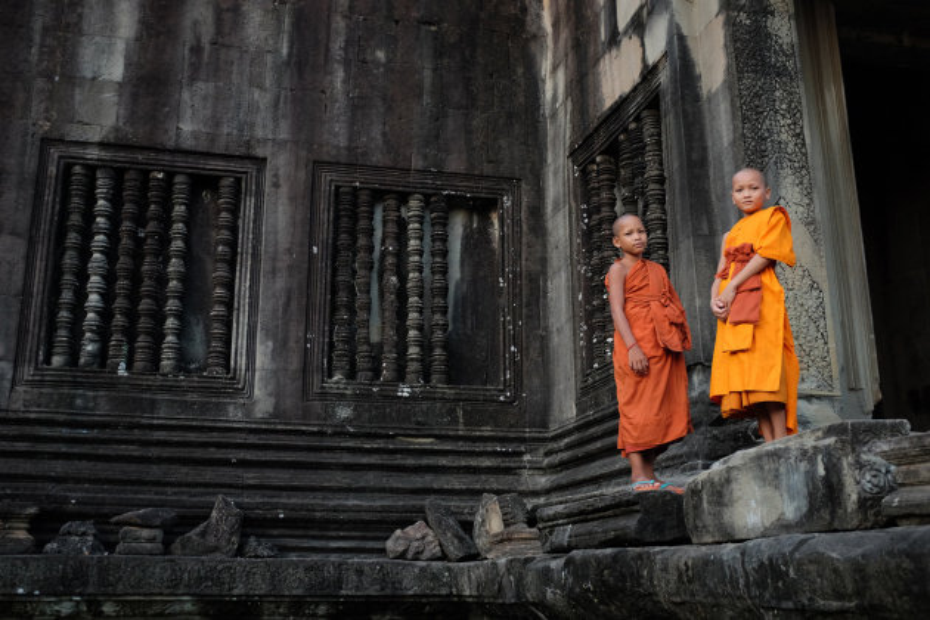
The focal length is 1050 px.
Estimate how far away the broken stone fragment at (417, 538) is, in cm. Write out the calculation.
Opposite edges: (384, 548), (441, 548)
True size ~ 37.6 cm
Size in pixels = 441 - 384 = 57 px
Distance from the camera = focal length * true size / size in pixels = 1050 * 37.6 / 57 = 692.6 cm
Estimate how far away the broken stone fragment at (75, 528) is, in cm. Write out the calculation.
Opposite edges: (59, 530), (97, 530)
True size ~ 23.7 cm
Size in pixels = 97 - 59 = 38 px
Distance from the camera = focal length * true size / size in pixels = 1050 * 23.7 / 38 = 654.9 cm
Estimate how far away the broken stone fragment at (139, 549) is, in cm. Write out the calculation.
Opposite edges: (115, 549), (164, 549)
True size ~ 29.2 cm
Size in pixels = 164 - 115 = 49 px
Distance from the camera = focal length * true size / size in pixels = 1050 * 29.2 / 49 = 625.7 cm
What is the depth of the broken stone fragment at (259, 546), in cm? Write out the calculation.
Opposite edges: (240, 551), (278, 551)
True size ~ 24.2 cm
Size in pixels = 278 - 240 = 38 px
Distance from the camera = focal length * true size / size in pixels = 1050 * 24.2 / 38 = 668.7 cm
